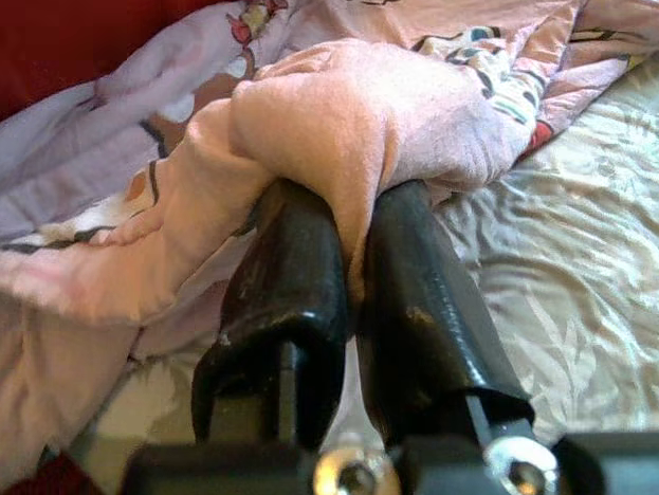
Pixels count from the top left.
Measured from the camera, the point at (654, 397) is 34.9 cm away.
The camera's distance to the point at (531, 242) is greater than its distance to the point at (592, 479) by 37.0 cm.
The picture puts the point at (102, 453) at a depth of 33.4 cm.
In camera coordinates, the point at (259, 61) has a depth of 50.9 cm.
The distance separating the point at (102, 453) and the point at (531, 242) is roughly 42.1 cm.
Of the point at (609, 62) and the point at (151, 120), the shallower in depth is the point at (151, 120).
